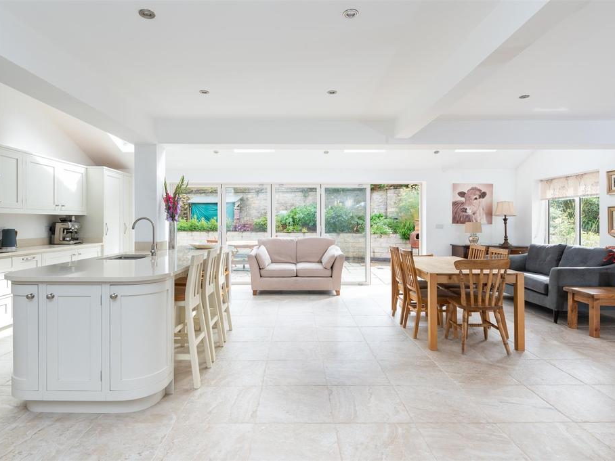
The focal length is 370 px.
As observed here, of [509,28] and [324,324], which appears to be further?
[324,324]

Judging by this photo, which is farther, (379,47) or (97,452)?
(379,47)

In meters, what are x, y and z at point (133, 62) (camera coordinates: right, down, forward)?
(-1.43, -1.38, 3.03)

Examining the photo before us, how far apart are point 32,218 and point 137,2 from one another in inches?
172

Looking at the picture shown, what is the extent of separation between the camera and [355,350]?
3.57 metres

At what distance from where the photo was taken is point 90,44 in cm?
272

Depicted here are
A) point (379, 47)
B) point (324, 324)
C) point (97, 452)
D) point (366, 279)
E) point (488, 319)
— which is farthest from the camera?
point (366, 279)

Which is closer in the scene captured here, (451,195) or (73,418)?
(73,418)

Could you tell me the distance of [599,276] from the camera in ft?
15.3

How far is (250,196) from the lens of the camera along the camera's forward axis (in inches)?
290

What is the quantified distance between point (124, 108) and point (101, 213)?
9.20 feet

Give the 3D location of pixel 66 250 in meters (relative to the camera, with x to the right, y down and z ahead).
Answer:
(-3.35, 0.27, 5.10)

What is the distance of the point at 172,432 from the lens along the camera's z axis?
2.16 metres

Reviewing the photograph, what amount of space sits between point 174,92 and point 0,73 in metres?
1.47

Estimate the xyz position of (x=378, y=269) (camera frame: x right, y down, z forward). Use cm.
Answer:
(176, 96, 933)

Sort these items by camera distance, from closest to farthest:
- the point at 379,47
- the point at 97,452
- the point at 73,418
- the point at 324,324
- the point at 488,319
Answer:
the point at 97,452
the point at 73,418
the point at 379,47
the point at 488,319
the point at 324,324

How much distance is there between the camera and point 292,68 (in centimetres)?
316

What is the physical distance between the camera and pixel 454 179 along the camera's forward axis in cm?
751

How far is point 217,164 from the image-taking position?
23.0ft

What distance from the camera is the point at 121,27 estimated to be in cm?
247

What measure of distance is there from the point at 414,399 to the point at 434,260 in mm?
2455

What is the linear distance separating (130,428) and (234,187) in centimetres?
556

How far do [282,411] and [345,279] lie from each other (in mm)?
4986
